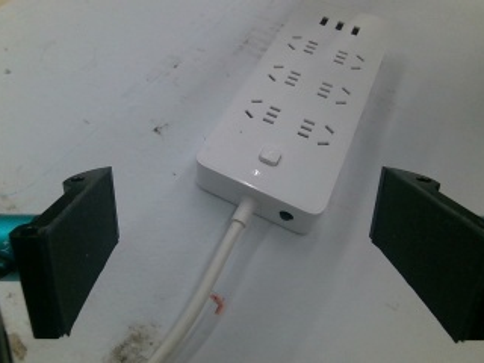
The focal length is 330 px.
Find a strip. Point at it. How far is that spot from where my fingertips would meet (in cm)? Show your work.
Where the fingertips would meet: pixel (242, 203), depth: about 11.4 cm
Strip: pixel (298, 106), depth: about 23.4 cm
Forward = object depth - fingertip depth = 23.4 - 11.4 = 12.0 cm
Right of the fingertips: about 5.0 cm
Down from the fingertips: about -6.1 cm
Distance = sqrt(forward^2 + right^2 + down^2) = sqrt(12.0^2 + 5.0^2 + (-6.1)^2) = 14.4 cm
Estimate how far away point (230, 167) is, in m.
0.205
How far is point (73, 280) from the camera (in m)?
0.077
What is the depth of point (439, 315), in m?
0.078
